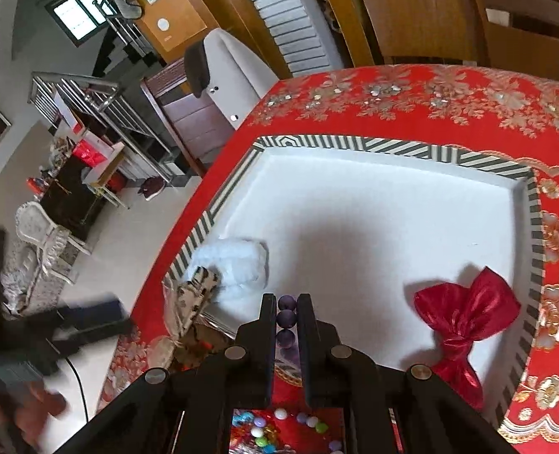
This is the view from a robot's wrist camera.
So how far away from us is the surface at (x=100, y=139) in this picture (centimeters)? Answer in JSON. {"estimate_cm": 200.8}
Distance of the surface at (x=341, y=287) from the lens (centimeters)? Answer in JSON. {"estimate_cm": 21.0}
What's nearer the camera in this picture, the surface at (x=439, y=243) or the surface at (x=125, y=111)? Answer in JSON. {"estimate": "surface at (x=439, y=243)"}
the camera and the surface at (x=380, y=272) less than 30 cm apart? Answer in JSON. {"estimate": true}
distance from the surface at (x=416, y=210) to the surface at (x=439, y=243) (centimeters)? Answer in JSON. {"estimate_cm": 3.9}
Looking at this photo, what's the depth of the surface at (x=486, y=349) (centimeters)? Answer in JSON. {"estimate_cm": 12.7}
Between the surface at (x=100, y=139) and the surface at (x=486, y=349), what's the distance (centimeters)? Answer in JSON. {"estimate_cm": 285.9}
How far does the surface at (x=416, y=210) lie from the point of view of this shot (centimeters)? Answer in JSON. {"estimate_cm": 21.5}
